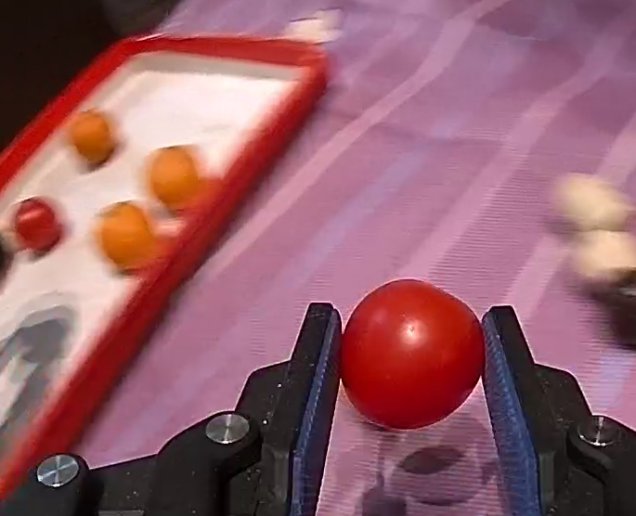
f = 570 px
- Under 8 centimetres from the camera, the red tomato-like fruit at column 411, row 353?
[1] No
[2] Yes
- [1] No
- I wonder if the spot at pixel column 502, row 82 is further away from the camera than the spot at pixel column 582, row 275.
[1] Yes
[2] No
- [1] Yes
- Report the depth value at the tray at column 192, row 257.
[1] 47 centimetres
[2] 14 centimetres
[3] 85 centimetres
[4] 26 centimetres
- [4] 26 centimetres
